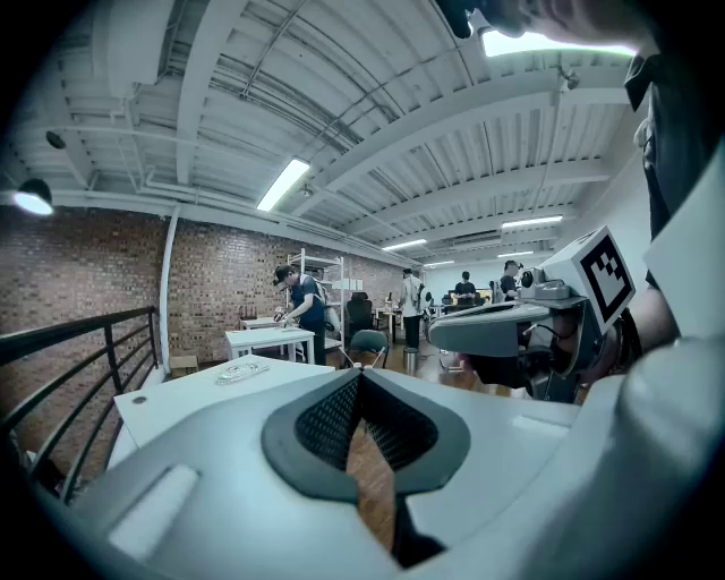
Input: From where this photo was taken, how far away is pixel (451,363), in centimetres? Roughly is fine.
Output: 270
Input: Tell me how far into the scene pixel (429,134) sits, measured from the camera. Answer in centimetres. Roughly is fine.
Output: 136
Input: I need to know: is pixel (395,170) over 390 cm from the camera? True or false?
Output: false
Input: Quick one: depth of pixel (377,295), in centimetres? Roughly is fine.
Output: 563
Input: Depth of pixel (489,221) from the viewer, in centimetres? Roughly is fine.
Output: 349
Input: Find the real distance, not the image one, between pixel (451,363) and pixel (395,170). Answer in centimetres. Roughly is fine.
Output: 333
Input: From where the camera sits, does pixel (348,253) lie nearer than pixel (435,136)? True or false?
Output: false
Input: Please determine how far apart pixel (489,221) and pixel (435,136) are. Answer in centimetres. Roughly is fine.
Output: 314
